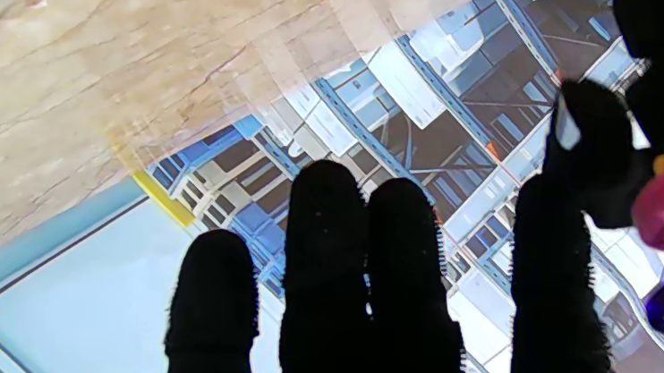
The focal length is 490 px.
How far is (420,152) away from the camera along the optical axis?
1.980 feet

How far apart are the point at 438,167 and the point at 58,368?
1.397ft

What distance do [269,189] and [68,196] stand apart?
173 millimetres

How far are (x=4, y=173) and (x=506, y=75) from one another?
24.29 inches

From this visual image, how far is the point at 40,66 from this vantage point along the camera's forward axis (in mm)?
234

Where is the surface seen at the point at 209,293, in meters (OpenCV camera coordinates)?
(-0.025, 0.023, 0.108)

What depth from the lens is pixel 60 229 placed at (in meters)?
0.451

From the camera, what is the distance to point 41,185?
1.183ft

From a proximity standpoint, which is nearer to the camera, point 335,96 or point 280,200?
point 280,200

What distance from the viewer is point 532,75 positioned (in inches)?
28.91

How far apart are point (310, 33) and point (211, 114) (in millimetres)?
111

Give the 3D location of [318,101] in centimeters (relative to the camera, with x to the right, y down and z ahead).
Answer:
(-1.2, -9.7, 58.2)

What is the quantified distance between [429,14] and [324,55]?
19.9cm

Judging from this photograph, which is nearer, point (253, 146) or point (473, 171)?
point (253, 146)

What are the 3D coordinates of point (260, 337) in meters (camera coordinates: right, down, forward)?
(-0.063, 0.141, 0.466)

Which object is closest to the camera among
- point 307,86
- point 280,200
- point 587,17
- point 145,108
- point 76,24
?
point 76,24

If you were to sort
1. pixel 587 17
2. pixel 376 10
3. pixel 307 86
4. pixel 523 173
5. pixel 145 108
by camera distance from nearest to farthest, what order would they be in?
pixel 145 108 < pixel 376 10 < pixel 307 86 < pixel 523 173 < pixel 587 17

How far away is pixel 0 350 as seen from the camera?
409 millimetres

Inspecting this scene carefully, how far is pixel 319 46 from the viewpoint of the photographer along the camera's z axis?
0.457 m

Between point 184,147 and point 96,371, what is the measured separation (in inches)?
8.13

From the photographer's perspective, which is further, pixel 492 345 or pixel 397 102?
pixel 397 102

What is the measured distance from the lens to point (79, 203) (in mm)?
459

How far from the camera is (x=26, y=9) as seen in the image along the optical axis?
19.6 centimetres
